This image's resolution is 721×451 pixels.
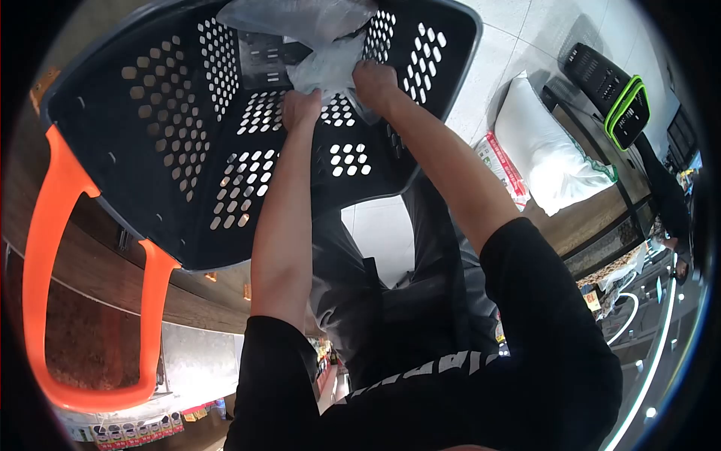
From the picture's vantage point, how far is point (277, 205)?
0.278 meters

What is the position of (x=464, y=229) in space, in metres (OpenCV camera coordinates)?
(0.122, 0.005, 0.242)

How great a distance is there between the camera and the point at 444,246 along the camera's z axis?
1.364ft

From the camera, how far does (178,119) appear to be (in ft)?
0.835

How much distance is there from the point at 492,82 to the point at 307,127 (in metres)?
0.909

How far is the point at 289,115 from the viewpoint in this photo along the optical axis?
0.360 metres

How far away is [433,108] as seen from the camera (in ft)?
1.020

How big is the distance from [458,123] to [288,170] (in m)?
0.983

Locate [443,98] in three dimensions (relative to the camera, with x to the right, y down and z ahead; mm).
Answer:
(126, -184, 284)

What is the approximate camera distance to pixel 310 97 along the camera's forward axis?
0.369 meters

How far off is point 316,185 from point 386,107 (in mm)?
215

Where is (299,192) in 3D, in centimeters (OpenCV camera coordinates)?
(-7.5, -4.3, 29.9)

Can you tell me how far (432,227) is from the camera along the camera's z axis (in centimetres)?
44.3

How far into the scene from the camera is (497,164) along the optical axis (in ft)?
3.374

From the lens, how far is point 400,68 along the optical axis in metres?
0.371

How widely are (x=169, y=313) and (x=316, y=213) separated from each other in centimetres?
36.1

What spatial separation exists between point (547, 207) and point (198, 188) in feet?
4.369

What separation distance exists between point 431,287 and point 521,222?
0.268 metres
